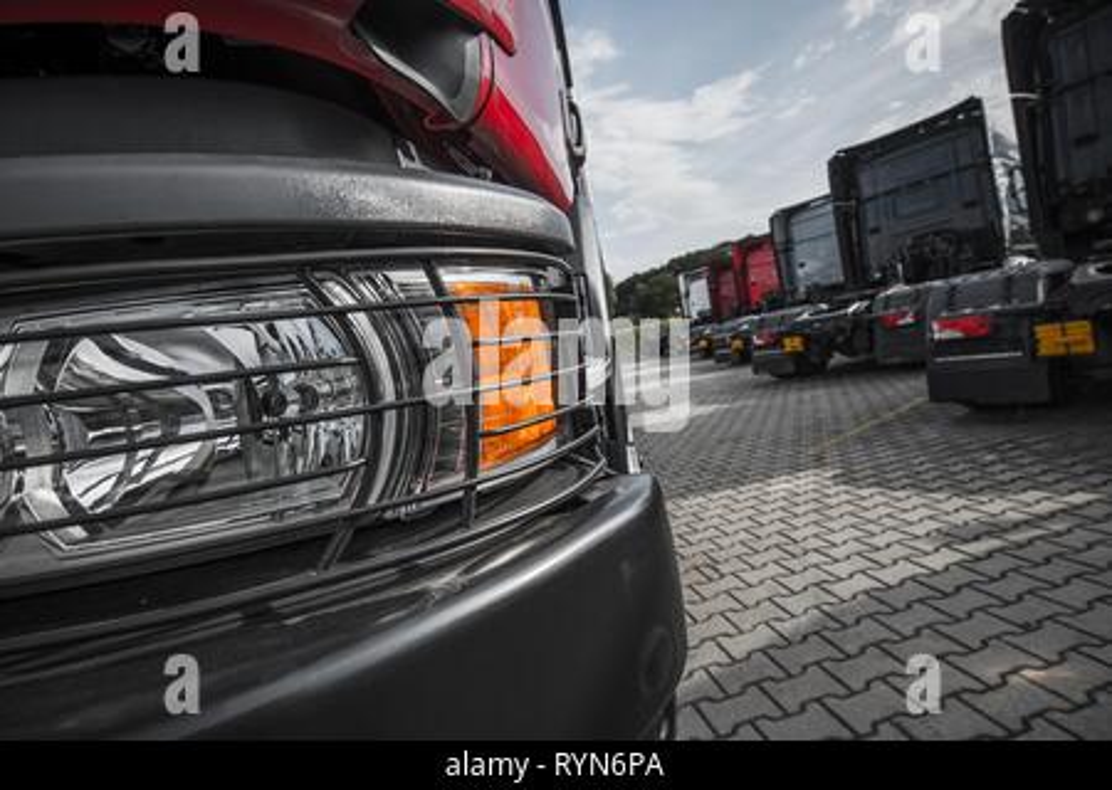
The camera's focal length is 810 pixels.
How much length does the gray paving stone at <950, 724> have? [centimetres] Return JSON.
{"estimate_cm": 17.8}
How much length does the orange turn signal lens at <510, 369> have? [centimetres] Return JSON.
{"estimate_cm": 21.4}
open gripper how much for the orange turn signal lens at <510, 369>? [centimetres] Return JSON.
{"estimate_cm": 9.2}
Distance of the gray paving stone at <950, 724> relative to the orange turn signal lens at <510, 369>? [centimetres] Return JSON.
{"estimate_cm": 93.2}
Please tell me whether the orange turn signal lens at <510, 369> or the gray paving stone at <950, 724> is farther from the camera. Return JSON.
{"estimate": "gray paving stone"}
